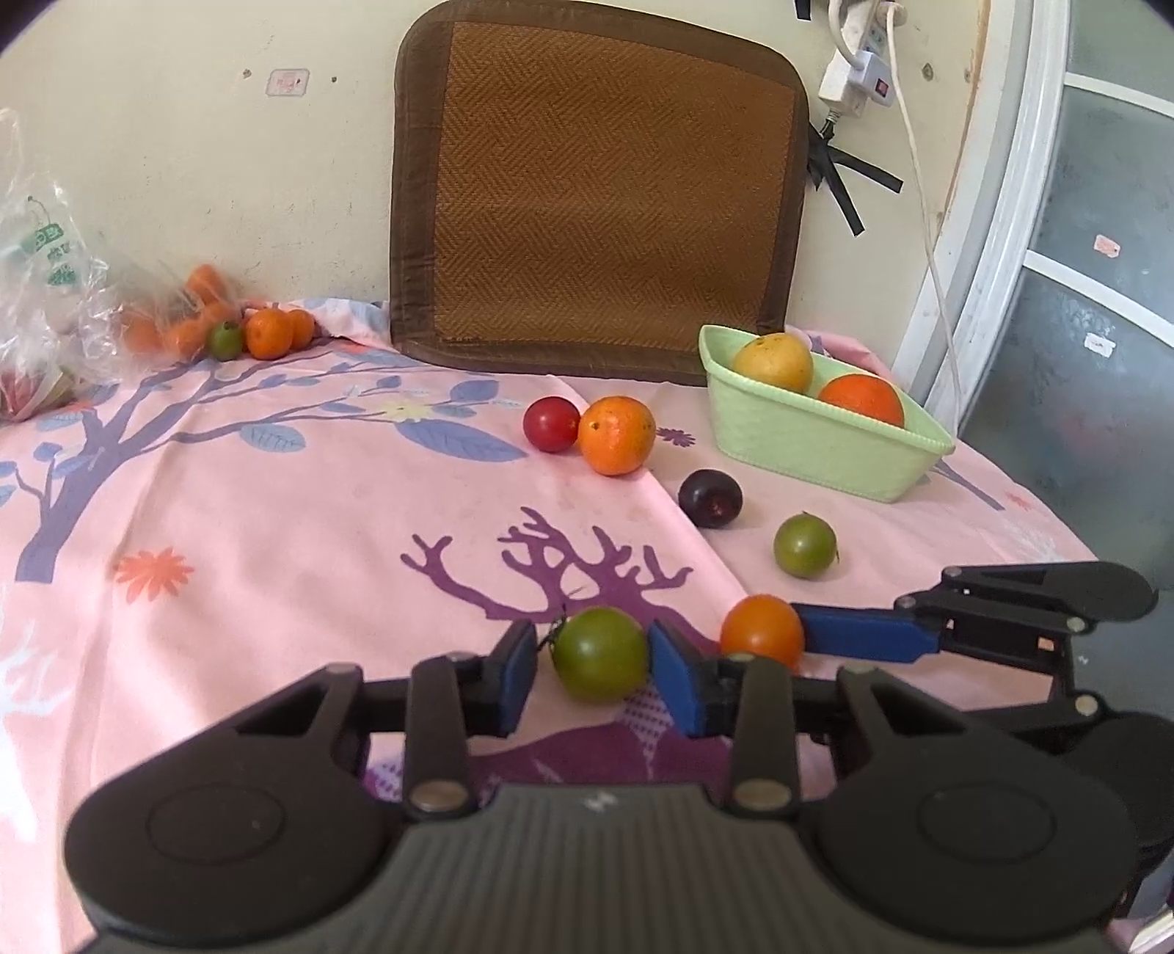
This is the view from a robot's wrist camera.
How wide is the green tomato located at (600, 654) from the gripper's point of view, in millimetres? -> Approx. 27 mm
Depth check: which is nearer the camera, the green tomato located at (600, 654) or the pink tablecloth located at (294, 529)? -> The green tomato
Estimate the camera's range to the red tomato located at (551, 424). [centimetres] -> Approx. 27.0 cm
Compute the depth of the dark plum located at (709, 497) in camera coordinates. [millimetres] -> Approx. 241 mm
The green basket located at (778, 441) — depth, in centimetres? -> Approx. 30.7 cm
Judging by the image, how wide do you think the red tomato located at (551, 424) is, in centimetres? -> Approx. 2.9 cm
